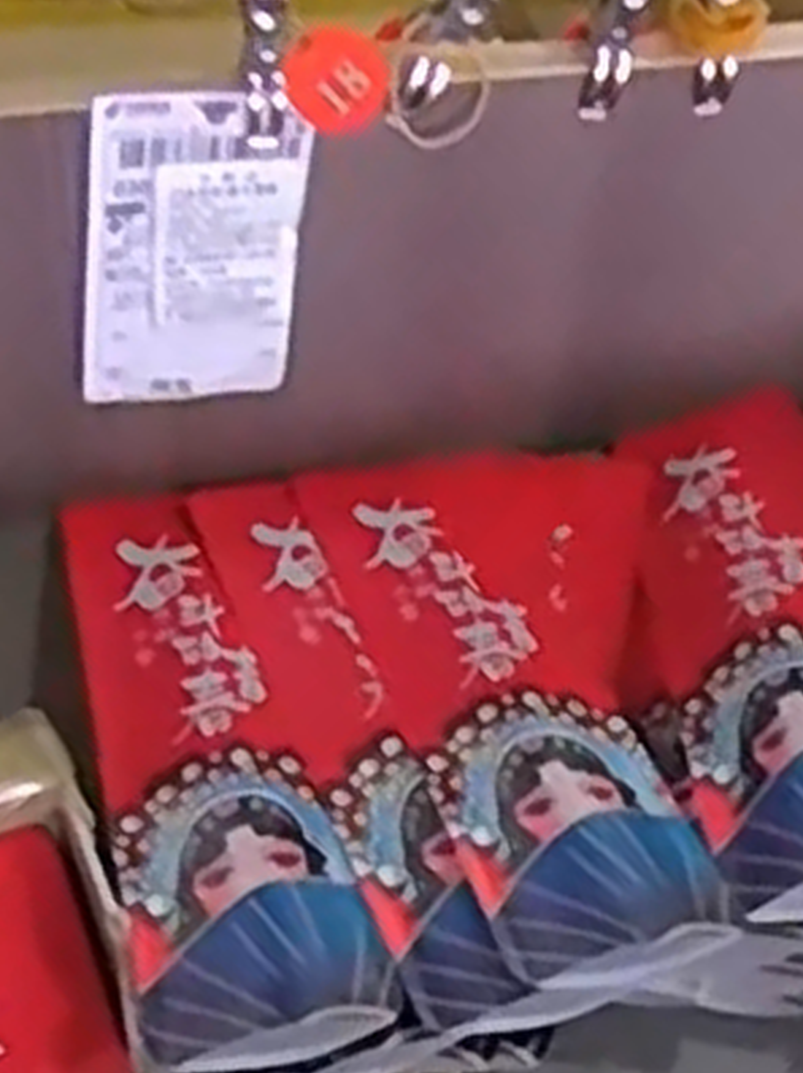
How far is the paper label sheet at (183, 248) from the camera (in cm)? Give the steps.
Opposite edges: (194, 91), (194, 403)
True span ≈ 11.2 cm
Span in the image = 403 - 91 = 312 px
Focal length ≈ 1690 px
Distance from the camera = focal length · true span / span in the image = 1690 · 11.2 / 312 = 60.7 cm
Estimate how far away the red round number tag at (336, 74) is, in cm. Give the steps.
Opposite edges: (333, 24), (333, 138)
True span ≈ 3.8 cm
Span in the image = 138 - 24 = 114 px
Distance from the camera = focal length · true span / span in the image = 1690 · 3.8 / 114 = 56.3 cm
